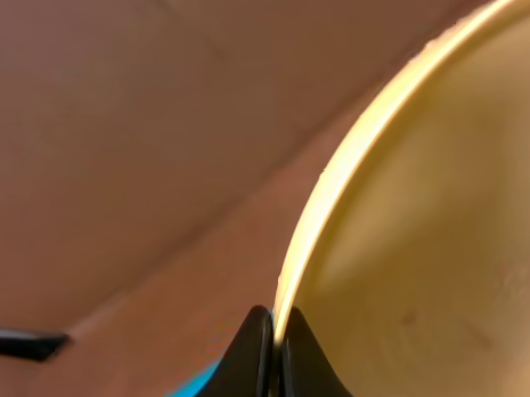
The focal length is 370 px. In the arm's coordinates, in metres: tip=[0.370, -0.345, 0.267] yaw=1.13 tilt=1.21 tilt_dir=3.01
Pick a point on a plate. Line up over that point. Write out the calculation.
Plate: pixel (480, 217)
Spot straight below the gripper: below the image
Offset right in the image ≈ 0.052 m
Offset up in the image ≈ 0.029 m
Image right, in the arm's axes = (cos(yaw), sin(yaw)) = (cos(1.13), sin(1.13)) = (0.427, 0.904)
Image up, in the arm's axes = (-sin(yaw), cos(yaw)) = (-0.904, 0.427)
Move = offset right × image right + offset up × image up = 0.052 × (0.427, 0.904) + 0.029 × (-0.904, 0.427) = (-0.004, 0.059) m
Goal = tip + move = (0.370, -0.345) + (-0.004, 0.059) = (0.366, -0.286) m
Length of the move = √((-0.004)² + 0.059²) = 0.059 m
Already lined up (within 0.02 m)? 0.059 ≥ 0.02, so no
